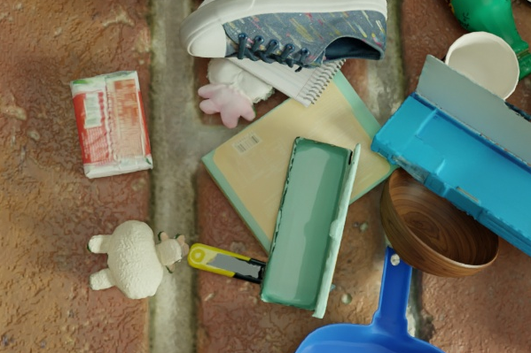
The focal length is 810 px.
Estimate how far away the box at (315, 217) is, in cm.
86.5
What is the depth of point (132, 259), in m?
0.873
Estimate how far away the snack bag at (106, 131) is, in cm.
92.7
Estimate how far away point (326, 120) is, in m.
0.918
